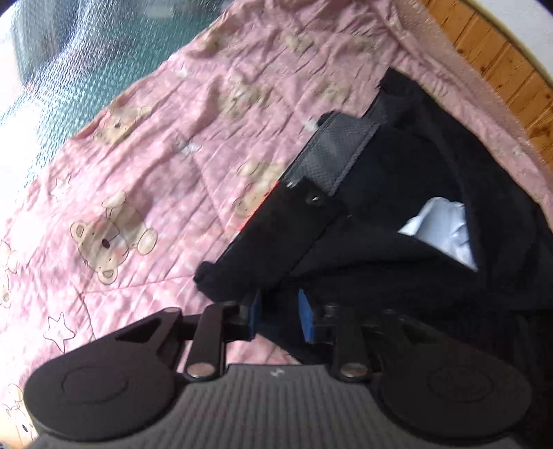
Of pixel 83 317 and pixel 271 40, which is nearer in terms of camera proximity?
pixel 83 317

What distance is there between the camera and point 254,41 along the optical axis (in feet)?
0.925

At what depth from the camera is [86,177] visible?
17.4 centimetres

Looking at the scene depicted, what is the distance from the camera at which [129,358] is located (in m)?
0.058

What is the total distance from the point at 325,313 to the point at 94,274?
158 millimetres

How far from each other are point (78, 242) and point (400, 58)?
1.814 feet

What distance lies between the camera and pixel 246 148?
0.714ft

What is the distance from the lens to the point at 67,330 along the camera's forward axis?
0.430 feet

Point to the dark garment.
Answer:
(408, 249)

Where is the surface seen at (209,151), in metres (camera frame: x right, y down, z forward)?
(-0.058, -0.071, 0.208)

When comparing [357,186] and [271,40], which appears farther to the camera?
[271,40]

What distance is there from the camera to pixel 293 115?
0.814 ft

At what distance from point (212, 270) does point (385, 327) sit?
0.114 meters

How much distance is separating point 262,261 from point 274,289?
0.019 meters

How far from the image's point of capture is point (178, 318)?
9.0 centimetres

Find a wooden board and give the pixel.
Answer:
(501, 69)

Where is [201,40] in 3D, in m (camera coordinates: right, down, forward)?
(-0.101, -0.256, 0.259)

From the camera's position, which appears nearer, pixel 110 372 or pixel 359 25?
pixel 110 372

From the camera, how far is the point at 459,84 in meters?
0.376
